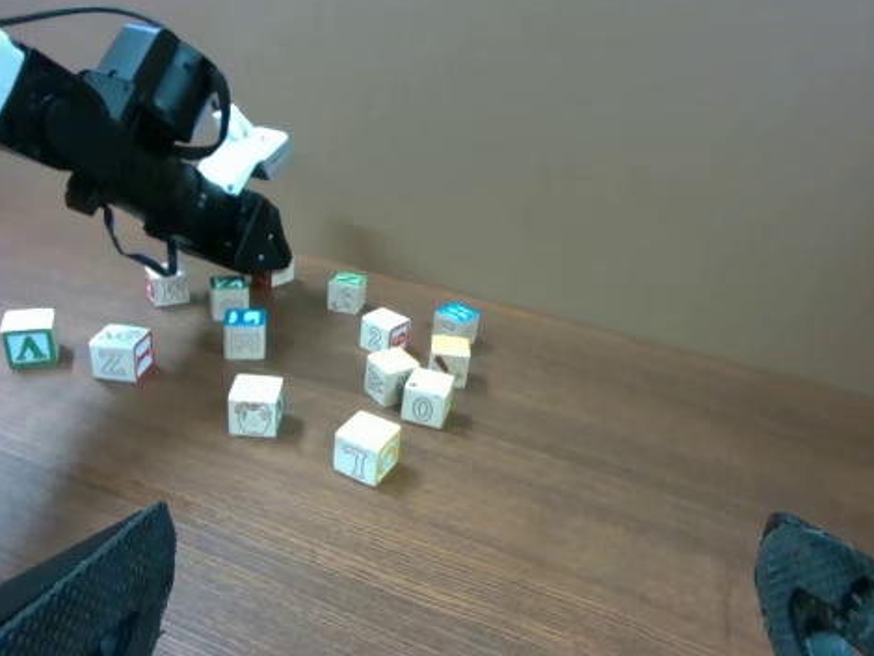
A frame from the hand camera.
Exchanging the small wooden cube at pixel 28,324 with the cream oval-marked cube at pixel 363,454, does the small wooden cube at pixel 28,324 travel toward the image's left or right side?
right
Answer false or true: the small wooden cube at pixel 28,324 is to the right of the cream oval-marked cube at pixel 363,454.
false
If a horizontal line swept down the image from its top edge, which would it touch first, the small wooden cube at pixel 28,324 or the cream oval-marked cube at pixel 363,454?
the small wooden cube
